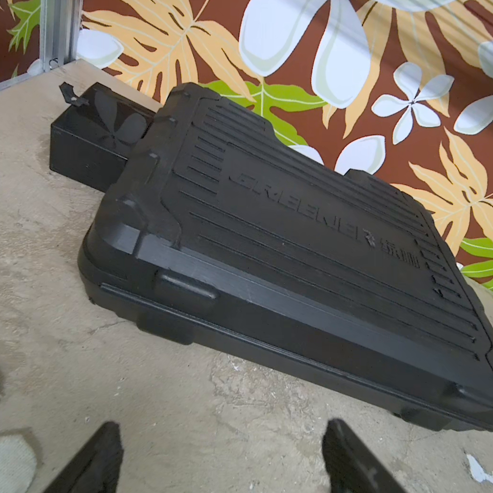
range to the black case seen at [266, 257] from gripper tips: 141 mm
